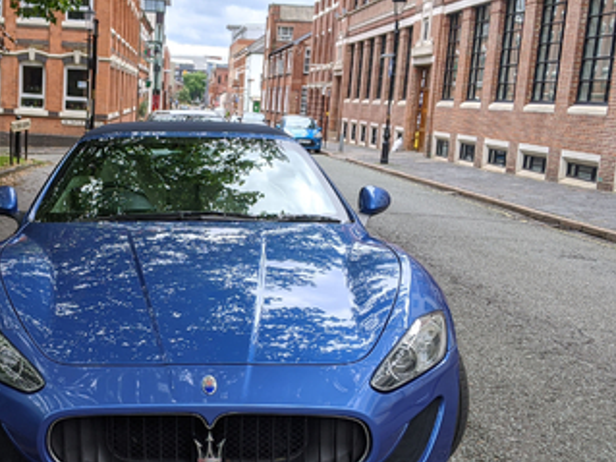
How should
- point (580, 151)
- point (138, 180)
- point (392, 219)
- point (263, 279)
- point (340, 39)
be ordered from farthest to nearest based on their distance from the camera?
point (340, 39) → point (580, 151) → point (392, 219) → point (138, 180) → point (263, 279)

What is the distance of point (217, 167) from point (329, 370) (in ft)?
6.27

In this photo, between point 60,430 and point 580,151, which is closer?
point 60,430

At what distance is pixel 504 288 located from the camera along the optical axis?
7920mm

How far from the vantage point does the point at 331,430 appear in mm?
2762

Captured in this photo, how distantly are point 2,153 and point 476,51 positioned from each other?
54.3 ft

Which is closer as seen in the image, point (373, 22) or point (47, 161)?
point (47, 161)

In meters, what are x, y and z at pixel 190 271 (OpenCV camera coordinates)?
(-0.48, 0.17, 3.28)

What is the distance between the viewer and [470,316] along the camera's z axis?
6670 millimetres

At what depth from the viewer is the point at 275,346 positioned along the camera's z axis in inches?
112

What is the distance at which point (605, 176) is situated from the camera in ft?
65.2

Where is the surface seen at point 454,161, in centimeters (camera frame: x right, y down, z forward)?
(508, -244, 2921)

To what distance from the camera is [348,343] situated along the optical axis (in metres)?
2.92

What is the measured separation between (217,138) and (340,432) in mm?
2423

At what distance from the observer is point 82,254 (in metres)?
3.46

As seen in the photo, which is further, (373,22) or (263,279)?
(373,22)

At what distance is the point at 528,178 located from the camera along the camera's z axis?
75.2 ft

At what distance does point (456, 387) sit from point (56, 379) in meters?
1.49

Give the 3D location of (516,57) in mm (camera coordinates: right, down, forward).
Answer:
(6347, -5349, 25882)

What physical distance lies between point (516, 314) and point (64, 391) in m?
4.98

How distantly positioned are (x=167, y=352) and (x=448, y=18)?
30863 millimetres

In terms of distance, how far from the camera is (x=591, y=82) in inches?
847

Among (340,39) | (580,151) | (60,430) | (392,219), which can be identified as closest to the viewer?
(60,430)
